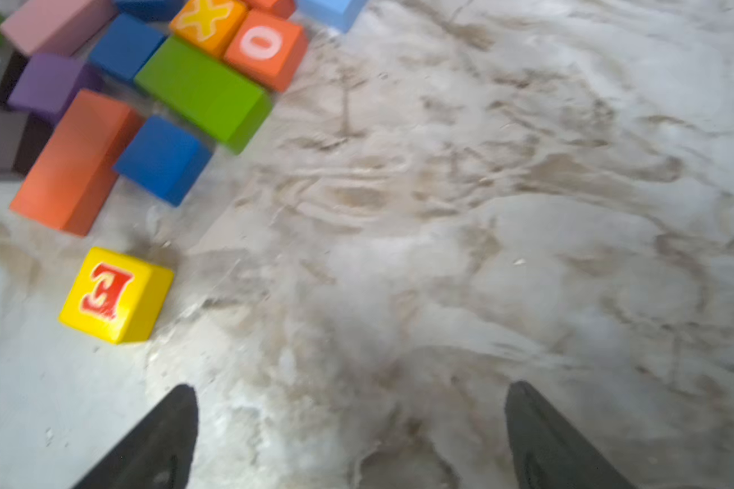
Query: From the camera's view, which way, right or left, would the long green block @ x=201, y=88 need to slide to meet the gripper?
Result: right
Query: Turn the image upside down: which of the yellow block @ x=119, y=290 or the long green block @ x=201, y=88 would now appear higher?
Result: the yellow block
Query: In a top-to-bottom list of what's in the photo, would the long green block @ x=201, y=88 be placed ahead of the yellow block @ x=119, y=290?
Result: yes
